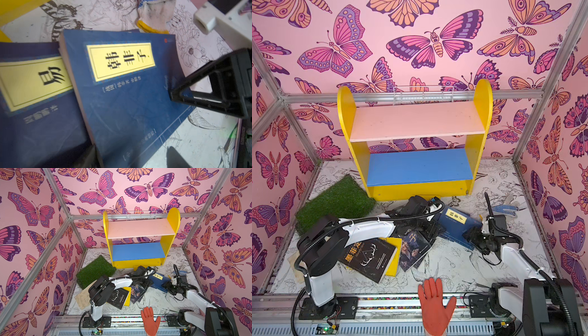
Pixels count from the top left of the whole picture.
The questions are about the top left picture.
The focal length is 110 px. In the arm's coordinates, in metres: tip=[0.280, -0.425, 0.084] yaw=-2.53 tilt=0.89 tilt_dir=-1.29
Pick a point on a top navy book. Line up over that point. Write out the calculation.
Top navy book: at (124, 103)
Going straight down, the gripper lands at: (124, 151)
Offset right in the picture ≈ -0.001 m
Offset up in the picture ≈ 0.042 m
Picture right, in the arm's axes = (cos(yaw), sin(yaw)) = (cos(-2.53), sin(-2.53)) = (-0.819, -0.574)
Picture up, in the arm's axes = (-sin(yaw), cos(yaw)) = (0.574, -0.819)
Move = offset right × picture right + offset up × picture up = -0.001 × (-0.819, -0.574) + 0.042 × (0.574, -0.819) = (0.025, -0.034) m
New position = tip + move = (0.280, -0.425) + (0.025, -0.034) = (0.305, -0.459) m
Distance to move = √(0.025² + (-0.034)²) = 0.042 m
Already lined up (within 0.02 m)? 0.042 ≥ 0.02, so no
